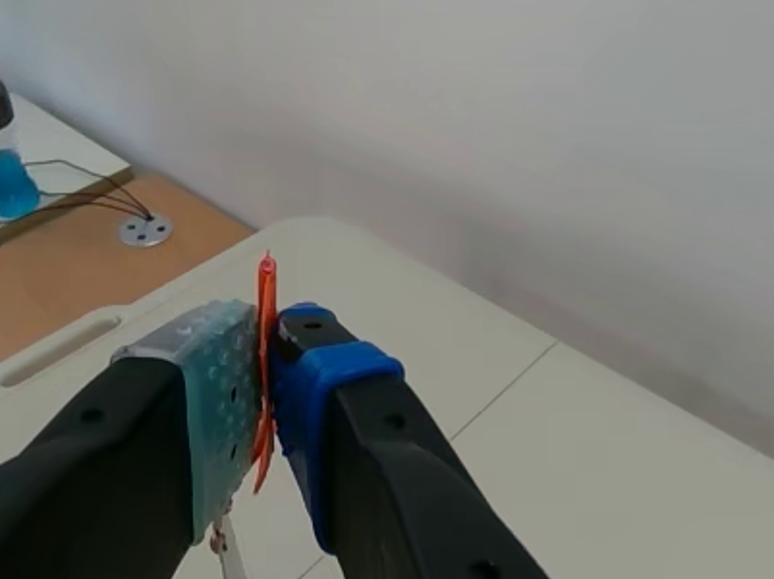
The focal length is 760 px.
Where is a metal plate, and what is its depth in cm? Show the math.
Location: (138, 232)
Edges: (120, 229), (170, 229)
Apparent size = 170 − 120 = 50 px
Physical size ≈ 7.1 cm
Distance from the camera = focal length × physical size / apparent size = 760 × 7.1 / 50 = 107.9 cm
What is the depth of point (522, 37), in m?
0.634
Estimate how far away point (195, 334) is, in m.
0.112
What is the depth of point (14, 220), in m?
1.063
